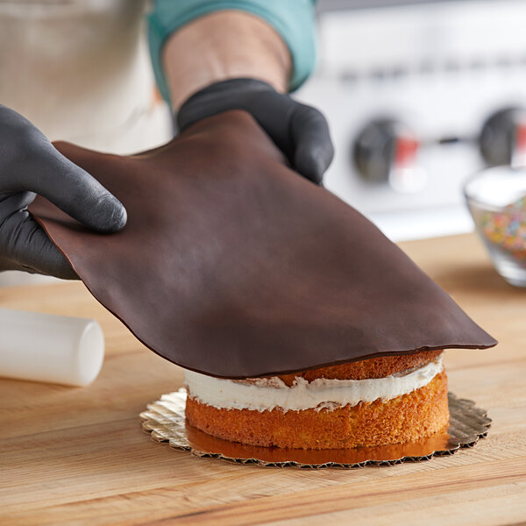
distance camera to the black nitrile glove @ (x=272, y=117): 91.4 centimeters
the spot at pixel (x=12, y=81)/the cake closer to camera: The cake
the spot at pixel (x=519, y=256) vs the white cream filling closest: The white cream filling
the brown fondant sheet camera distance: 75.8 centimeters
distance from camera to the spot at pixel (x=33, y=430): 80.3 centimeters
